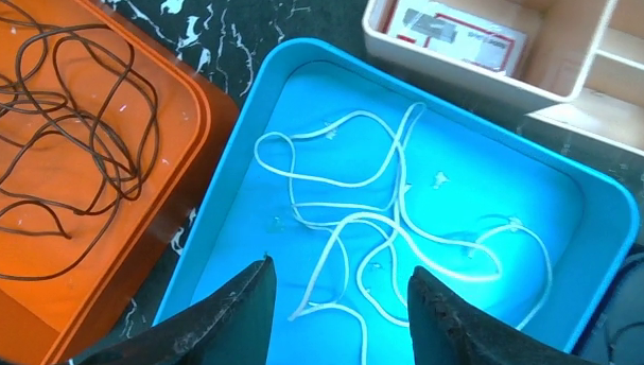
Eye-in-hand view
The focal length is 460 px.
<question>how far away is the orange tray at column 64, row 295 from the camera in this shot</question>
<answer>28.8 centimetres</answer>
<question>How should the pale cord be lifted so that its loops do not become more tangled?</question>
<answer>Slowly and gently, by a free section.</answer>
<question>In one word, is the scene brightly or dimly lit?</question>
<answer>Brightly</answer>
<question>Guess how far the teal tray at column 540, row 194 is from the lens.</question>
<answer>25.0 centimetres</answer>
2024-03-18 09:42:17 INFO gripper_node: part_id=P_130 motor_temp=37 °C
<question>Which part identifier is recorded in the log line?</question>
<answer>The recorded part identifier is P_130.</answer>
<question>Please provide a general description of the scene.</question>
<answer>The photo looks down at several open containers on a dark surface with pale, marble-like veins. A blue tray in the middle holds loosely tangled white cords, while an orange container on the left holds a tangle of dark cord. A pale container with a card or label inside is at the upper right, and two dark gripper fingers reach in from the bottom.</answer>
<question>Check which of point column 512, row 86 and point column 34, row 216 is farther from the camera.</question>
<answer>point column 34, row 216</answer>
